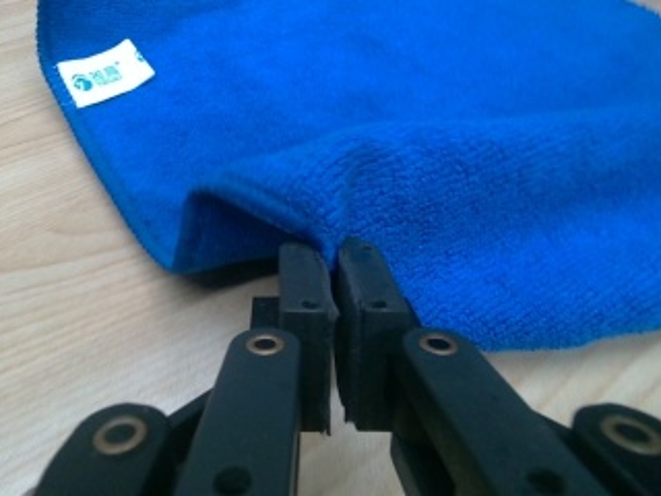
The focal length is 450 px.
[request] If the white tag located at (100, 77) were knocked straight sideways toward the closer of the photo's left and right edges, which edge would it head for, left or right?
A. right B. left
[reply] B
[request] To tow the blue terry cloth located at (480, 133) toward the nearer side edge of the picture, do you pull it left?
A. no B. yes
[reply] A
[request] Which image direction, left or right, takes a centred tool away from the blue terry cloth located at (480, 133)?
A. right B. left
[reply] B
